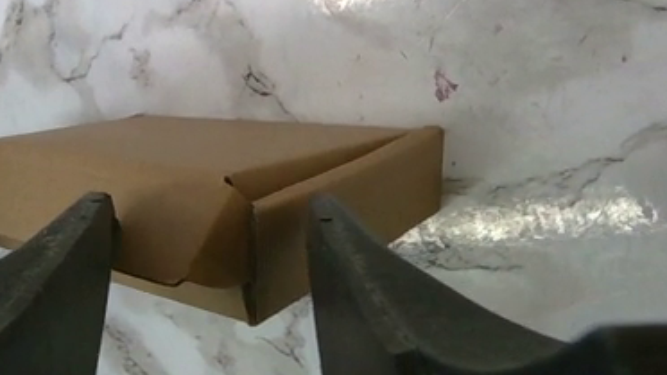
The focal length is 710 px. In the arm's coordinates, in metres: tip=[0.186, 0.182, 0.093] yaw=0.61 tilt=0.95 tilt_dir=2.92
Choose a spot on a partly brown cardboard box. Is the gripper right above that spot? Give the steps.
Partly brown cardboard box: pixel (210, 194)
Spot straight below the gripper: (212, 202)
Offset right in the picture ≈ 0.004 m
Offset up in the picture ≈ 0.004 m
Picture right, in the arm's axes = (cos(yaw), sin(yaw)) = (cos(0.61), sin(0.61)) = (0.820, 0.573)
Picture up, in the arm's axes = (-sin(yaw), cos(yaw)) = (-0.573, 0.820)
Move = offset right × picture right + offset up × picture up = 0.004 × (0.820, 0.573) + 0.004 × (-0.573, 0.820) = (0.001, 0.006) m
Goal = tip + move = (0.186, 0.182) + (0.001, 0.006) = (0.187, 0.188) m
Length of the move = √(0.001² + 0.006²) = 0.006 m
Lined up (within 0.02 m)? 0.006 < 0.02, so yes
